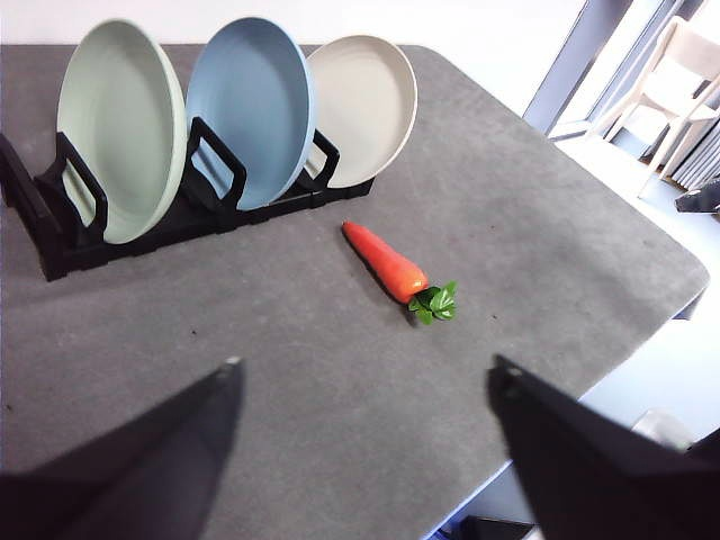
Query: how much to nudge the hand left or right for the rack at (69, 246)
(in mm)
Result: left by 267 millimetres
Query: L/R offset to the carrot at (401, 276) from the tips? (in mm)
Result: right by 36 millimetres
Query: If we only count the gripper's forward direction, how far is the rack at (69, 246) from the fingertips? (in mm)
Result: approximately 322 millimetres
Query: Report the depth value at the carrot at (401, 276). (in mm)
Result: approximately 566 millimetres
